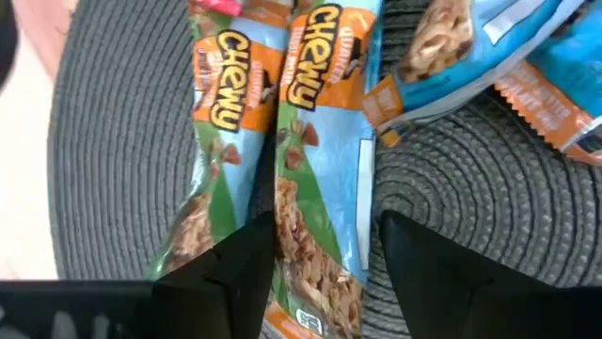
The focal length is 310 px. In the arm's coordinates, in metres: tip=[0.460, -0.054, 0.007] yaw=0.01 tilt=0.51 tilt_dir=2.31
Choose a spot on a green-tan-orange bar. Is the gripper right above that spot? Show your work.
Green-tan-orange bar: at (320, 189)
Where the gripper would land: (331, 226)
Offset right in the image ≈ 0.001 m
Offset up in the image ≈ 0.013 m
Image right, in the arm's axes = (cos(yaw), sin(yaw)) = (cos(0.01), sin(0.01)) = (1.000, 0.010)
Image up, in the arm's axes = (-sin(yaw), cos(yaw)) = (-0.010, 1.000)
Move = offset right × image right + offset up × image up = 0.001 × (1.000, 0.010) + 0.013 × (-0.010, 1.000) = (0.001, 0.013) m
New position = tip + move = (0.460, -0.054) + (0.001, 0.013) = (0.461, -0.041) m
Length of the move = √(0.001² + 0.013²) = 0.013 m
Lined up (within 0.02 m)? 0.013 < 0.02, so yes
